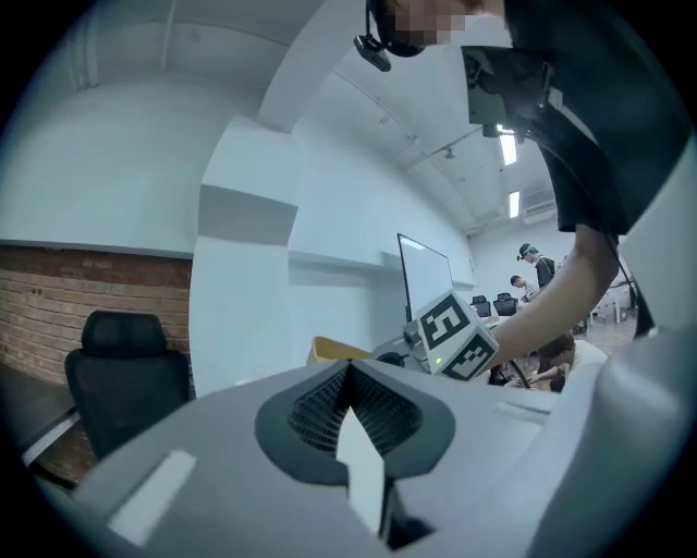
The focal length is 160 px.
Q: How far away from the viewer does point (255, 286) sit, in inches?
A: About 24.8 in
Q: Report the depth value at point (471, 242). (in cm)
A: About 362.1 cm
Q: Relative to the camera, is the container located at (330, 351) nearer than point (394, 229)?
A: Yep
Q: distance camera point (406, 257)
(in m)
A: About 1.225 m
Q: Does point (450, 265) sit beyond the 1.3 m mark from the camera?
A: Yep
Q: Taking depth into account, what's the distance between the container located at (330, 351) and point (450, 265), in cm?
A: About 261.2 cm
